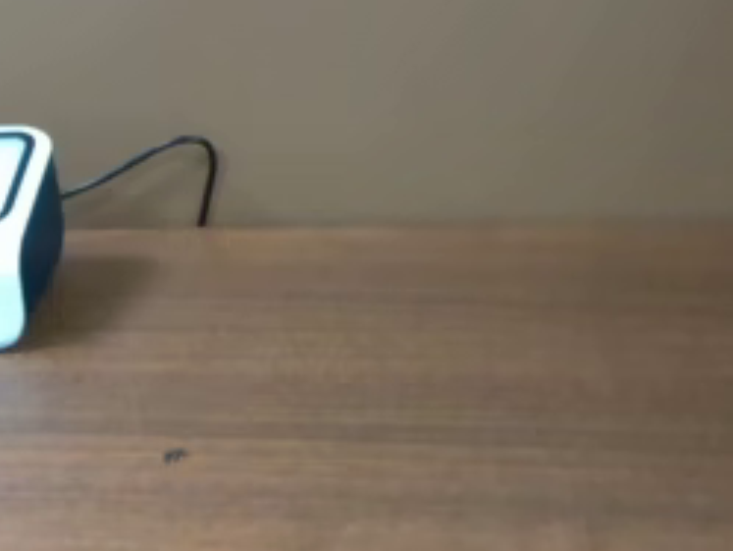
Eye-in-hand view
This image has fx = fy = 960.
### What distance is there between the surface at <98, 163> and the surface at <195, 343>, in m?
0.188 m.

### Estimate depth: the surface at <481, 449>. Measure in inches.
16.4 in.

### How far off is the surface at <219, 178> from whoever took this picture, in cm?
63.1 cm.

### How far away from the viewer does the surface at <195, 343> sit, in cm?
50.5 cm.

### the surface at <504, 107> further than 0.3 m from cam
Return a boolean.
True

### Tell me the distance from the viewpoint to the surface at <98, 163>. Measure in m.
0.629 m.

